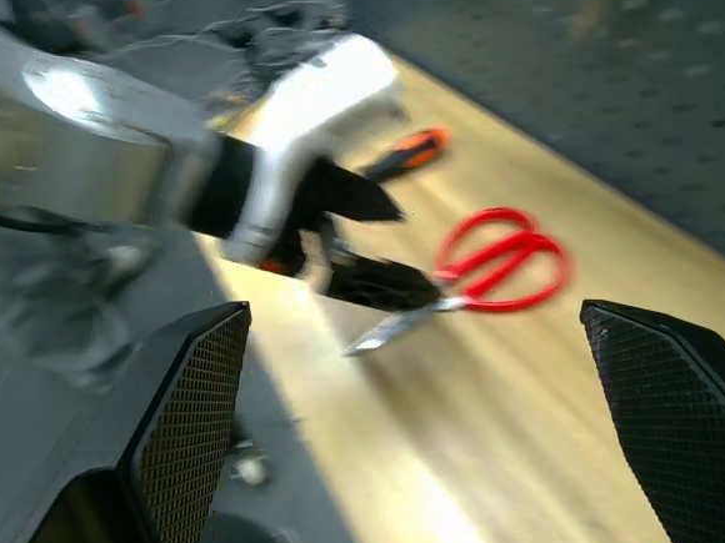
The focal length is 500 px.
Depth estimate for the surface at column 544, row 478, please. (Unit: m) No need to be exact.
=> The depth is 0.27 metres.
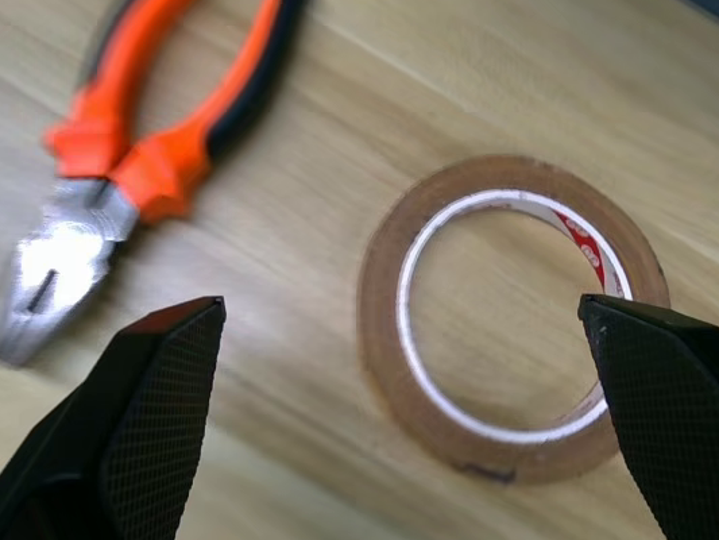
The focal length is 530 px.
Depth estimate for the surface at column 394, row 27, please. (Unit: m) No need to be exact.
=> The depth is 0.20 metres.
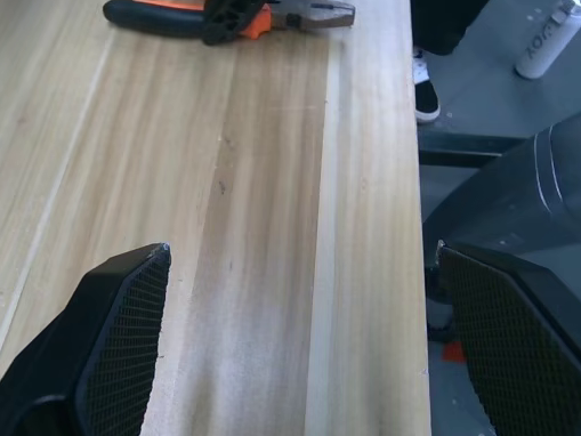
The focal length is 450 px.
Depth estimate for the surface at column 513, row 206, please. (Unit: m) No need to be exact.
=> The depth is 0.43 metres.
